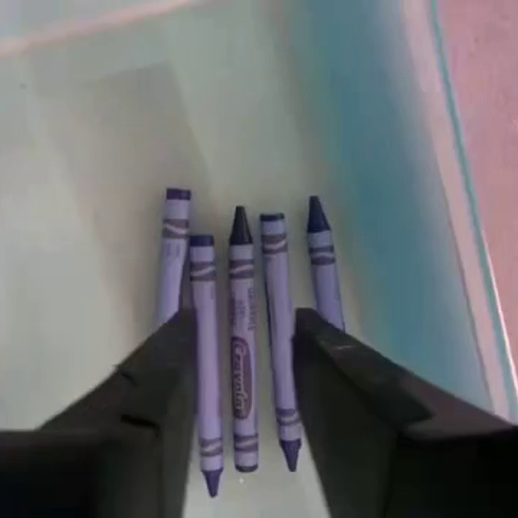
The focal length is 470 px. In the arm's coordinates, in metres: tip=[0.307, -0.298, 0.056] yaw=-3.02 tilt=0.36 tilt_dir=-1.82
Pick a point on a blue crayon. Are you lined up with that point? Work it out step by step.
Blue crayon: at (275, 242)
Going straight down, the gripper lands at: (221, 305)
Gap right in the image ≈ 0.019 m
Gap up in the image ≈ 0.022 m
Image right, in the arm's axes = (cos(yaw), sin(yaw)) = (cos(-3.02), sin(-3.02)) = (-0.993, -0.121)
Image up, in the arm's axes = (-sin(yaw), cos(yaw)) = (0.121, -0.993)
Move = gap right · image right + gap up · image up = 0.019 · (-0.993, -0.121) + 0.022 · (0.121, -0.993) = (-0.016, -0.024) m
Target = tip + move = (0.307, -0.298) + (-0.016, -0.024) = (0.291, -0.322) m
Distance to move = √((-0.016)² + (-0.024)²) = 0.029 m
Lined up (within 0.02 m)? 0.029 ≥ 0.02, so no
